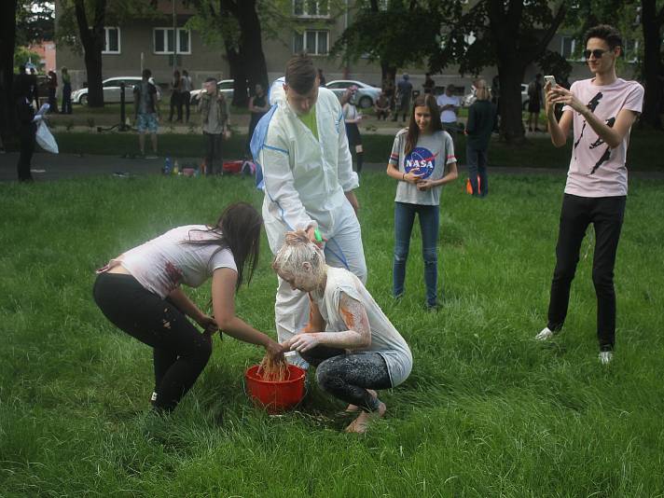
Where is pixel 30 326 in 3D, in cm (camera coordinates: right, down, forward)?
(-234, 60, 660)

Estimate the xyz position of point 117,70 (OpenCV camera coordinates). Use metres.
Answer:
(-14.45, -12.01, 57.36)

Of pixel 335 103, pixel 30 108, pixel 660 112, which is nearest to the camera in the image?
pixel 335 103

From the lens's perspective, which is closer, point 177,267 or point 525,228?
point 177,267

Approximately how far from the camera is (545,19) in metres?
24.3

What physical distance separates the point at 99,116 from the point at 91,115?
0.84 m

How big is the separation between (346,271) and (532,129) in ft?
93.7

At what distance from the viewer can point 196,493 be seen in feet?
12.9

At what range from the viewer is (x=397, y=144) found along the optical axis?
743cm

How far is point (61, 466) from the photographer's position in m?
4.16

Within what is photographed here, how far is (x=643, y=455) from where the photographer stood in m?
4.14

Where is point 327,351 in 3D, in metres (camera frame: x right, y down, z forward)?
(-0.02, 0.59, 4.97)

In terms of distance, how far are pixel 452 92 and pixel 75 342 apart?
15.4m

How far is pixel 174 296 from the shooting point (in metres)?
4.91

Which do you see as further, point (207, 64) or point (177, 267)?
point (207, 64)

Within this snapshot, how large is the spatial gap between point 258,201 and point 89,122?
16.4 meters

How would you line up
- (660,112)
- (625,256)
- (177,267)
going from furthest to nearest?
(660,112) → (625,256) → (177,267)

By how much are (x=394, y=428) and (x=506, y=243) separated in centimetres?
567

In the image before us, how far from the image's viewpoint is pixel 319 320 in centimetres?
481

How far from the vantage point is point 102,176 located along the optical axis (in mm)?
15641

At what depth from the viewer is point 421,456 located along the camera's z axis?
4163 millimetres

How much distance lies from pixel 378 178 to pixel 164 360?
35.7ft

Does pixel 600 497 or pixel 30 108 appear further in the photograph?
pixel 30 108
